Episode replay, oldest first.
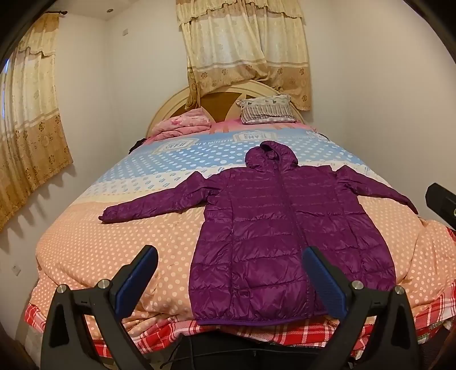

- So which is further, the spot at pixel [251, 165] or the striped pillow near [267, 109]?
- the striped pillow near [267, 109]
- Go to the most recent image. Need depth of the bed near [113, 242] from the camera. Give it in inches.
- about 16.5 inches
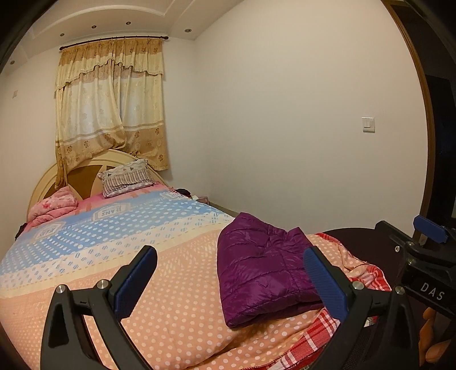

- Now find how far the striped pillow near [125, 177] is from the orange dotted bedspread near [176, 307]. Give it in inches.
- about 66.0 inches
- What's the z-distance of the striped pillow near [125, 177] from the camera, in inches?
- about 63.4 inches
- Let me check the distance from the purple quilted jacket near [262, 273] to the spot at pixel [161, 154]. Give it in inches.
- about 80.3 inches
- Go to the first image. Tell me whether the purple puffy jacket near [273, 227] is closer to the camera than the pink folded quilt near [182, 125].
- yep
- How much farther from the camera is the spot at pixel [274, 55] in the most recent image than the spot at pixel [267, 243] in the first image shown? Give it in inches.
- 29.4 inches
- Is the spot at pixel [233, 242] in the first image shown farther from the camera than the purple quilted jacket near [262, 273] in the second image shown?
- yep
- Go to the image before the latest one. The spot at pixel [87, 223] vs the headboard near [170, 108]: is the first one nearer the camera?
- yep
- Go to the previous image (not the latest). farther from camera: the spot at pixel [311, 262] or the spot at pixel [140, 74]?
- the spot at pixel [140, 74]
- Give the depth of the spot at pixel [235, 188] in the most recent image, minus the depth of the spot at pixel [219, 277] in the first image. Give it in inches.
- 70.0 inches
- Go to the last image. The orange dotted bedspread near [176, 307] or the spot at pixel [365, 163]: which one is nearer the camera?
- the orange dotted bedspread near [176, 307]
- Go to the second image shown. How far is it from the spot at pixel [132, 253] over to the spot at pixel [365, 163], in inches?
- about 53.2 inches
